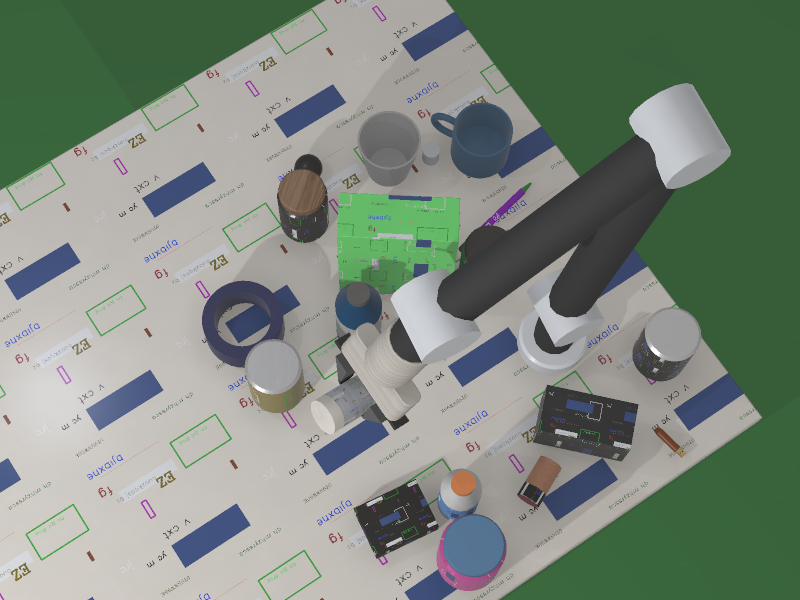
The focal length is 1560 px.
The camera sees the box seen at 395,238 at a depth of 2.0 m.
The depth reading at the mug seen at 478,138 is 2.2 m.
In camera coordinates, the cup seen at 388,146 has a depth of 2.2 m.
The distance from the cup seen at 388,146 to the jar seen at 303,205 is 0.2 m.
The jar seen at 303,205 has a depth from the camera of 2.1 m.
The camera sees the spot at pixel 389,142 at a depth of 2.2 m.
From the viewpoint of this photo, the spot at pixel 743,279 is 3.1 m away.
